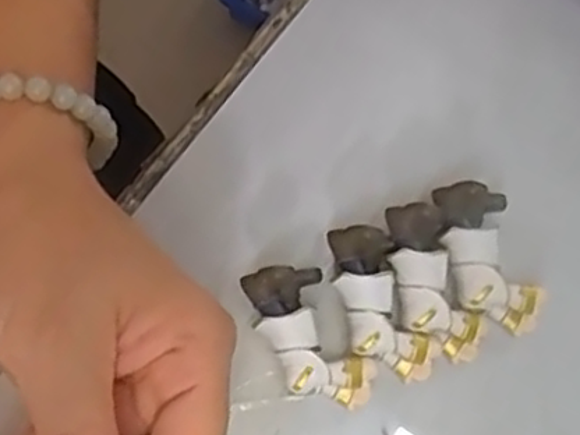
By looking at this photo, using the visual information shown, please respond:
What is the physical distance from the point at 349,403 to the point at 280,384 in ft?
0.072

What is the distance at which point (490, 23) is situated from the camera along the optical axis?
0.301 meters

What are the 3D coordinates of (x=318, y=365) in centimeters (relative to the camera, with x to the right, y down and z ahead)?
(0.8, 4.4, 25.2)

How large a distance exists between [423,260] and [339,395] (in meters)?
0.049

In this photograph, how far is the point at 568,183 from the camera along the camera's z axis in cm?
28.4

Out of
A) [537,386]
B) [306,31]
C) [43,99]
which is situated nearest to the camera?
[43,99]

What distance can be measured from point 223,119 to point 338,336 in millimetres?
84

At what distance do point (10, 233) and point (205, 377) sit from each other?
0.203 ft

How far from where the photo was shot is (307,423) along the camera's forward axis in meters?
0.266

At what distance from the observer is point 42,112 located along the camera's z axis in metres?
0.246

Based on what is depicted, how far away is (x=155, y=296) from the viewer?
0.221 metres

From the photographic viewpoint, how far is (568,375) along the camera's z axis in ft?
0.902

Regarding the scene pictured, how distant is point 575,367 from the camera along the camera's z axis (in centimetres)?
27.6

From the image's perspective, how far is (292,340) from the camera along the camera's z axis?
0.826 ft

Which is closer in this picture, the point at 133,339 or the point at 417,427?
the point at 133,339

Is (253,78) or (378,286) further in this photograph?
(253,78)

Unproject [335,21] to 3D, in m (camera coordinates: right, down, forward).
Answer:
(0.016, -0.070, 0.308)

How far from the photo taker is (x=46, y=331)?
208 millimetres

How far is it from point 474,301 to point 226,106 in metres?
0.105

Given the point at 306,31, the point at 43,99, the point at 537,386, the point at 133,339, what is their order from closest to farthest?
the point at 133,339
the point at 43,99
the point at 537,386
the point at 306,31

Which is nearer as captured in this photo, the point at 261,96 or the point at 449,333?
the point at 449,333

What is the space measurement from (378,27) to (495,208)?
0.258ft

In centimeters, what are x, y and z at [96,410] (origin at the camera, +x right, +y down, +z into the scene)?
(-4.7, 4.7, 20.6)
